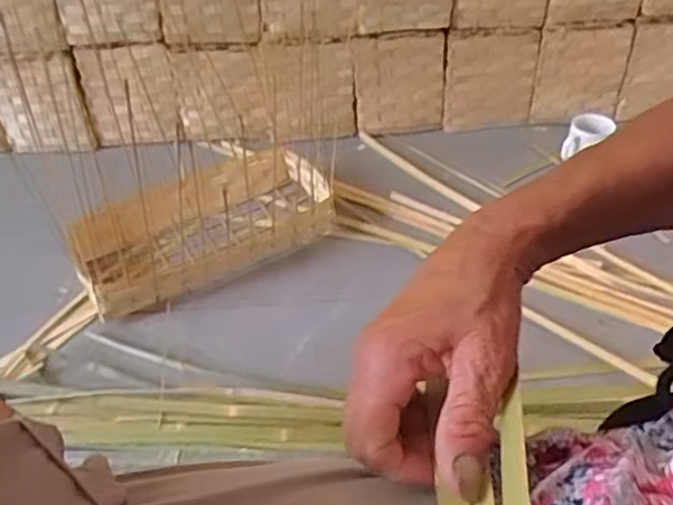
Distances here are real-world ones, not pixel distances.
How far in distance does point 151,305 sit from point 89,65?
2.036 ft

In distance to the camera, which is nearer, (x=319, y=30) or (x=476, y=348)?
(x=476, y=348)

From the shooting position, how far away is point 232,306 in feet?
3.52

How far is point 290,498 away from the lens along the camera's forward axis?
0.33 m

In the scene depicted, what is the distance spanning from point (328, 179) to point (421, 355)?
90.6cm

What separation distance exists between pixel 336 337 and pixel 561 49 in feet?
2.46

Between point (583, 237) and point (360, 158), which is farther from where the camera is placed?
point (360, 158)

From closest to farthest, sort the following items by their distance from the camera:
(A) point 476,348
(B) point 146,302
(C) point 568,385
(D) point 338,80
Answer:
(A) point 476,348
(C) point 568,385
(B) point 146,302
(D) point 338,80

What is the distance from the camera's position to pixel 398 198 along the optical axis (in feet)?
4.12

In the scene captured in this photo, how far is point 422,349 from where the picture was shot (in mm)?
306

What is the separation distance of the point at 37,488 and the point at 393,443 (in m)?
0.15

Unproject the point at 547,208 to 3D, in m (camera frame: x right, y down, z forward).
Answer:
(0.104, -0.022, 0.328)

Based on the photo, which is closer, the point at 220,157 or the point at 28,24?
the point at 28,24

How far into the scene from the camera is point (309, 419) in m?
0.88

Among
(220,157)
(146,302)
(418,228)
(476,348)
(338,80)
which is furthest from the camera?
(220,157)

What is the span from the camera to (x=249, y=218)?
4.141 ft

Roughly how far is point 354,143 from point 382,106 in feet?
0.32

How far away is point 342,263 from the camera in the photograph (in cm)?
114.6

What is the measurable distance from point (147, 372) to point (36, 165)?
0.77 metres

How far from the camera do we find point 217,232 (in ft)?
4.03

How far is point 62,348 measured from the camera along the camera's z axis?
3.289ft

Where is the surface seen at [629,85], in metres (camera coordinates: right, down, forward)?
(0.593, -0.337, 1.339)

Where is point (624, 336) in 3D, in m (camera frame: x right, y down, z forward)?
(0.434, 0.127, 0.994)
